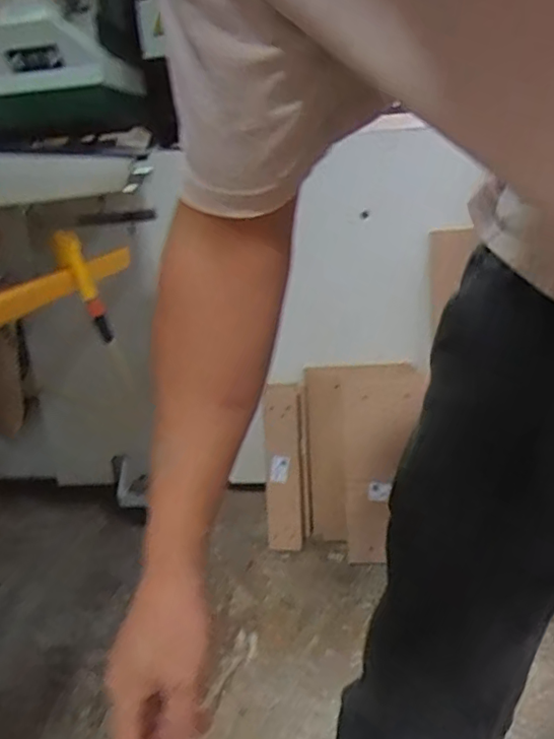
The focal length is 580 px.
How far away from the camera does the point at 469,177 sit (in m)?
1.332

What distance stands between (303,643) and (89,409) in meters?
0.905

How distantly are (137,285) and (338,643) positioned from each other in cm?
95.5

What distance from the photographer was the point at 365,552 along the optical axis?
135.1cm

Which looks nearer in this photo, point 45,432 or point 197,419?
point 197,419

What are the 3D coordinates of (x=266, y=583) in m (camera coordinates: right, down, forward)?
(-0.025, 0.492, 1.336)

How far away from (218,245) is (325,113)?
105mm

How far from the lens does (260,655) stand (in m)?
1.145

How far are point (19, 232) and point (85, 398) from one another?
2.515 feet

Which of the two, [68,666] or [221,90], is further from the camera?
[68,666]

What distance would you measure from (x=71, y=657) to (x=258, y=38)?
1280mm

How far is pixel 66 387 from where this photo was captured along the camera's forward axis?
1.582 m

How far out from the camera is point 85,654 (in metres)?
1.215

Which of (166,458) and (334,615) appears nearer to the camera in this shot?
(166,458)

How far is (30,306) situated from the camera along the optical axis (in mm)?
935

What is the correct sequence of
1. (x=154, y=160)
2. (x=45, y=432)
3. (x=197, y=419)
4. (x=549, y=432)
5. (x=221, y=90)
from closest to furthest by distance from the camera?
(x=221, y=90), (x=197, y=419), (x=549, y=432), (x=154, y=160), (x=45, y=432)

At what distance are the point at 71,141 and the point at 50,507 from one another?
112.4 centimetres

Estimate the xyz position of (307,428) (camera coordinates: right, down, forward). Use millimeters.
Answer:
(74, 142, 1390)

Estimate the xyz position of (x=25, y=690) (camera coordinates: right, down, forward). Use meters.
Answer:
(-0.494, 0.632, 1.141)

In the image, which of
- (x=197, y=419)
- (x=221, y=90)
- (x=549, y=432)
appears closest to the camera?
(x=221, y=90)

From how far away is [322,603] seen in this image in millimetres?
1259

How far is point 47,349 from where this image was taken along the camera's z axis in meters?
1.443

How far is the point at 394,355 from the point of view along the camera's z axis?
1384 millimetres
